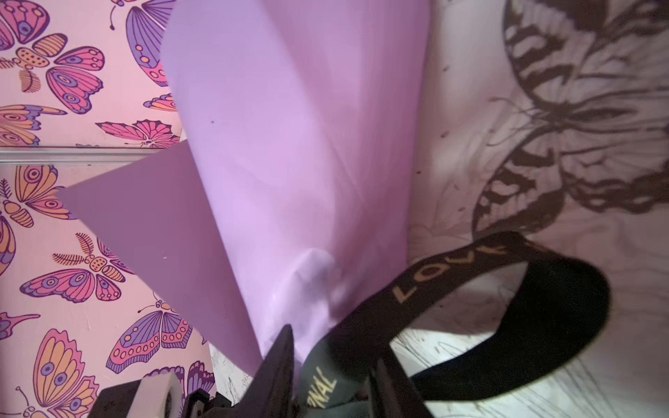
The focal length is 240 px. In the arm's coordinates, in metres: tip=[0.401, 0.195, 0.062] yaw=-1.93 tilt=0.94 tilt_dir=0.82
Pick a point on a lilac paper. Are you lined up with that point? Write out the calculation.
Lilac paper: pixel (293, 79)
Going straight down, the gripper lands at: (325, 338)
Offset right in the image ≈ -0.011 m
Offset up in the image ≈ 0.093 m
Image right, in the arm's axes = (cos(yaw), sin(yaw)) = (cos(-1.93), sin(-1.93)) = (-0.352, -0.936)
Image up, in the arm's axes = (-sin(yaw), cos(yaw)) = (0.936, -0.352)
Move = offset right · image right + offset up · image up = -0.011 · (-0.352, -0.936) + 0.093 · (0.936, -0.352) = (0.091, -0.022) m
New position = tip + move = (0.401, 0.195) + (0.091, -0.022) = (0.492, 0.173) m
Length of the move = √(0.091² + (-0.022)²) = 0.094 m
Lined up (within 0.02 m)? 0.094 ≥ 0.02, so no
